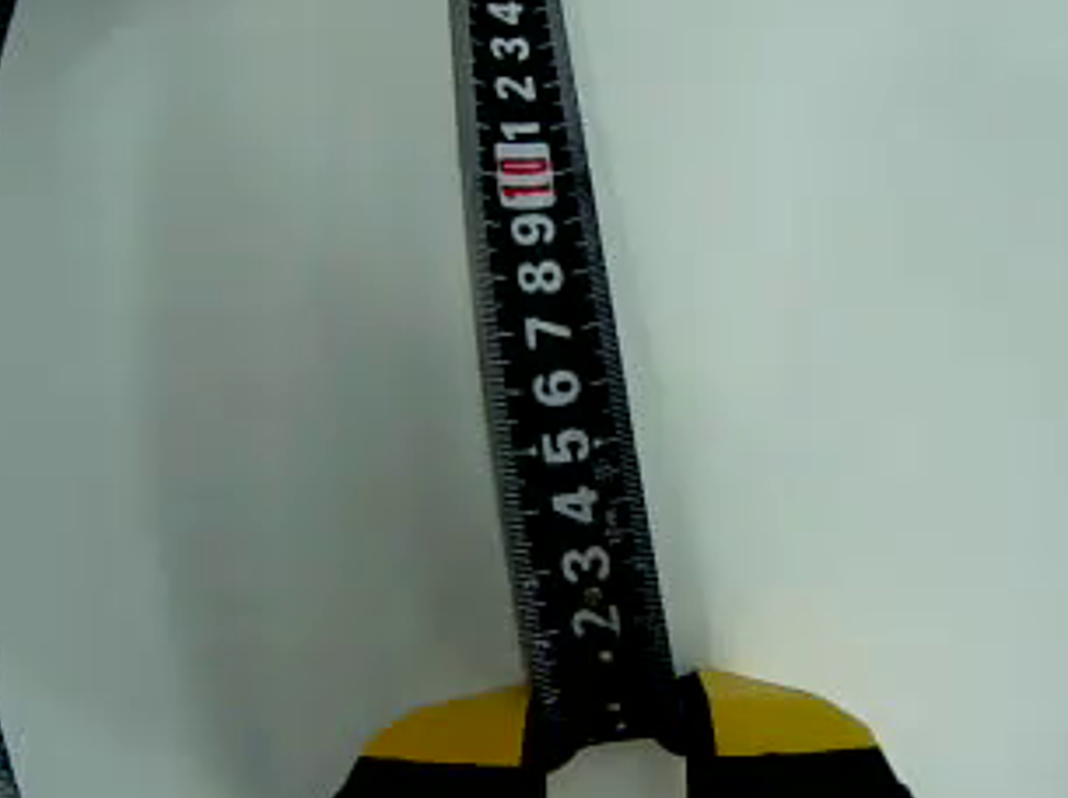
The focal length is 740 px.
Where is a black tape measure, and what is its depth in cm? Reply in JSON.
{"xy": [572, 509], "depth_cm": 11.5}
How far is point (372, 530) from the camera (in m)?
0.134
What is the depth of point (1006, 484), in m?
0.129
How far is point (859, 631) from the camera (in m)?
0.125
